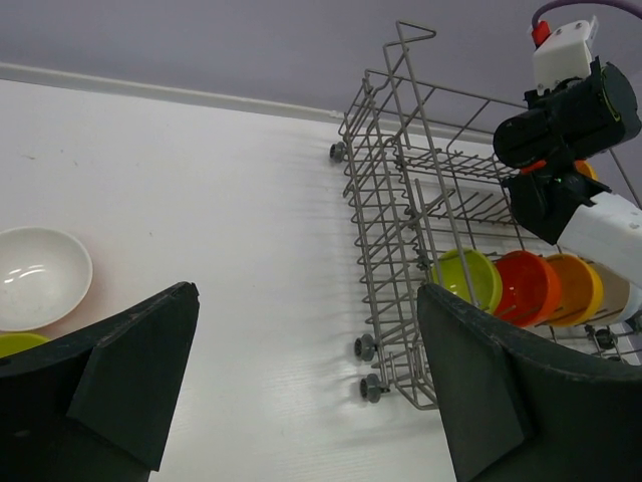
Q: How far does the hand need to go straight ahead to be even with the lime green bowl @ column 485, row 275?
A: 217 millimeters
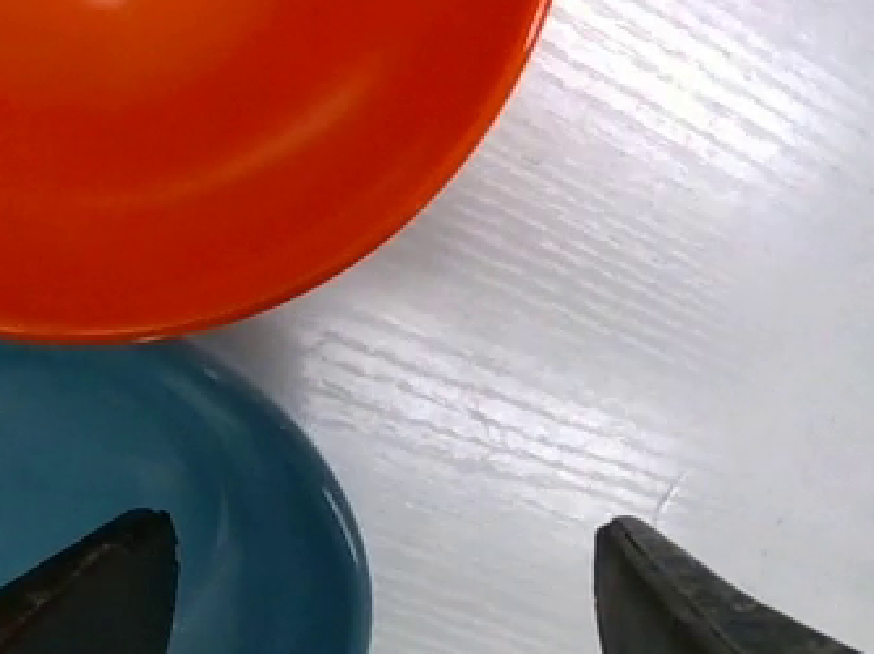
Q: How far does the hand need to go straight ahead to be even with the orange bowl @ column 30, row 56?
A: 45 millimeters
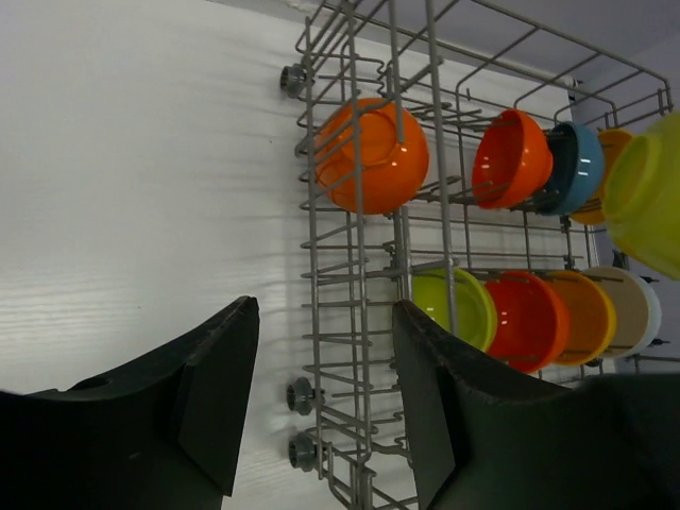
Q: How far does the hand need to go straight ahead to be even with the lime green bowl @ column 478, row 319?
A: 125 millimeters
